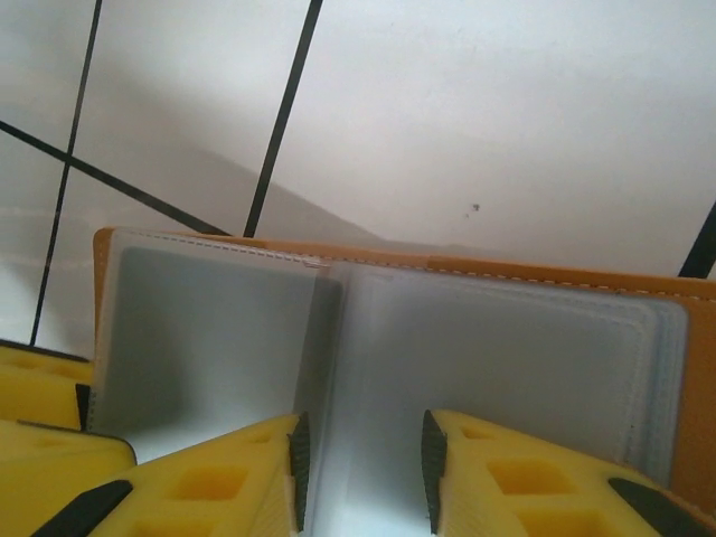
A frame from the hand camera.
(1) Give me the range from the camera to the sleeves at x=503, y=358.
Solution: 0.083 m or so.
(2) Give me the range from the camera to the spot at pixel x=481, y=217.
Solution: 0.094 m or so.
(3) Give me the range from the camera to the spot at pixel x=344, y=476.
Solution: 0.097 m or so.
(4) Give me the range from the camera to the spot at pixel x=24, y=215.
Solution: 0.189 m or so.
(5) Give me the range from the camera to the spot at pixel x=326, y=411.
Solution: 0.100 m or so.
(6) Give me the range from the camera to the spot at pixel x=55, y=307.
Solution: 0.178 m or so.
